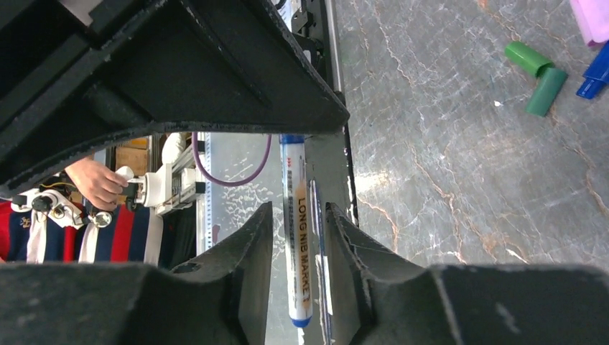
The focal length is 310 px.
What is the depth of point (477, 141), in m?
0.245
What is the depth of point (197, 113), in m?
0.107
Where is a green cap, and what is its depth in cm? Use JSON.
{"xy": [521, 54], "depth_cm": 21.4}
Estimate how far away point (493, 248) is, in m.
0.231
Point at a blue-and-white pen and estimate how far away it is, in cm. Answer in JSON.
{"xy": [292, 141], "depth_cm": 13.1}
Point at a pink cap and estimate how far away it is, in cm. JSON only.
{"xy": [592, 14], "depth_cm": 18.0}
